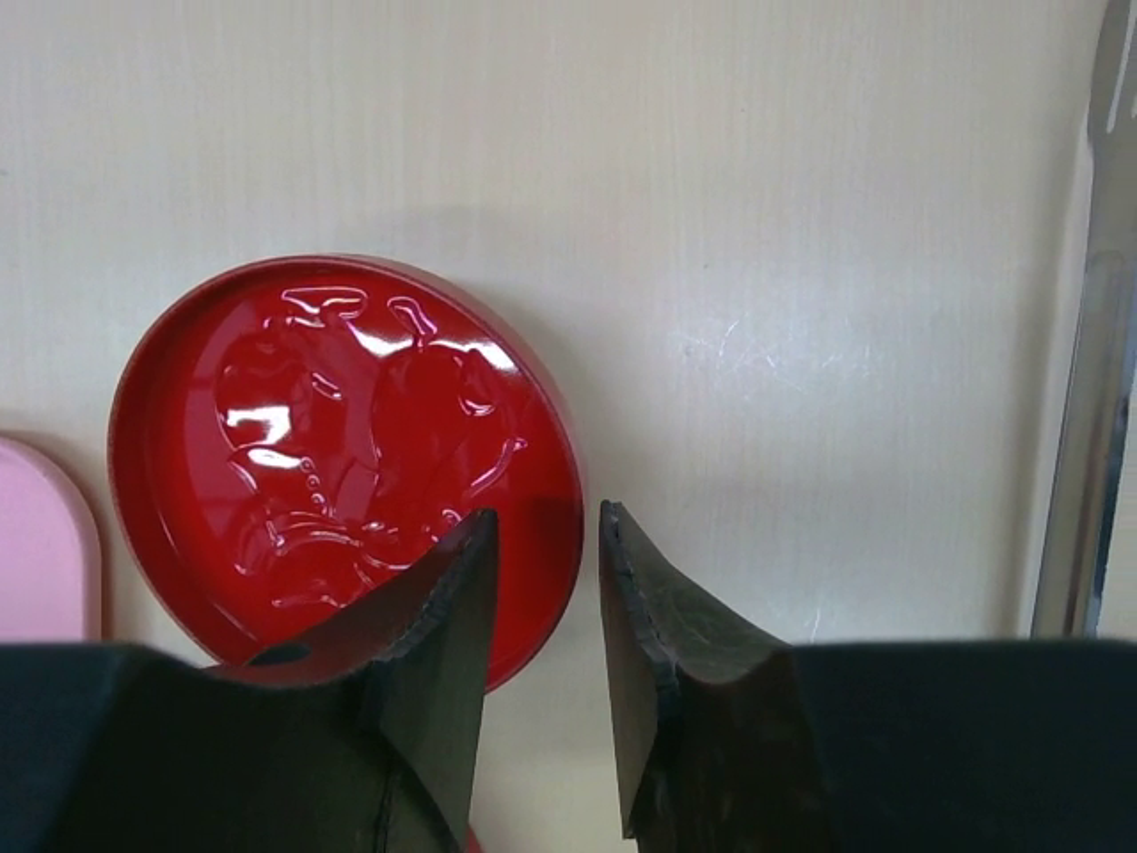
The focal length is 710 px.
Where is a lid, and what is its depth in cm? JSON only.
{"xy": [320, 427], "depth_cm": 16.2}
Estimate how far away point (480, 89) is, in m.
0.183
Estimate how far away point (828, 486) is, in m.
0.187
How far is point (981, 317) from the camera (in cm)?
18.2
